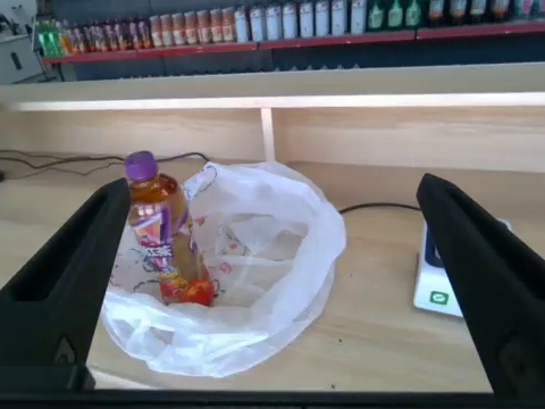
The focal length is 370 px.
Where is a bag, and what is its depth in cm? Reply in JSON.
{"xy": [284, 250], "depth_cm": 51.9}
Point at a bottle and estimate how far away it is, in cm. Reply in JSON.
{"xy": [157, 232], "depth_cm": 33.4}
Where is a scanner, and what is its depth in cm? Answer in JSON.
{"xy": [436, 289], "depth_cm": 38.4}
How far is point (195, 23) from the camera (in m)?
2.195
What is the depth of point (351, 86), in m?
0.567
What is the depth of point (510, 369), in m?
0.077
